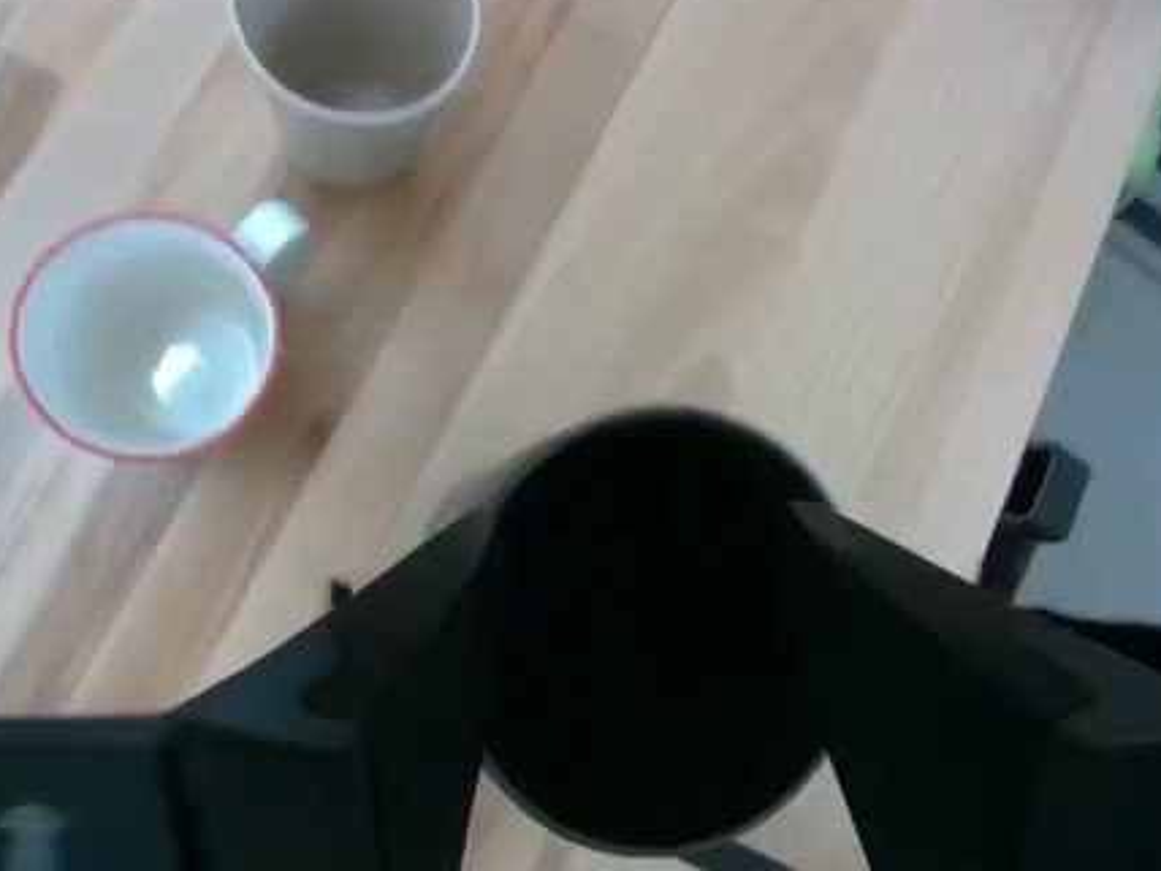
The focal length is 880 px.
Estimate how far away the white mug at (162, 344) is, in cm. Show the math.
Real size ~ 8.2 cm
Edges: (150, 216), (173, 456)
Apparent size = sqrt((173 - 150)**2 + (456 - 216)**2) = 241 px
Depth = focal length * real size / apparent size = 880 * 8.2 / 241 = 29.9 cm
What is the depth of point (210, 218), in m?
0.402
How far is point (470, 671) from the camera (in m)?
0.086
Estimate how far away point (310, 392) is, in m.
0.407
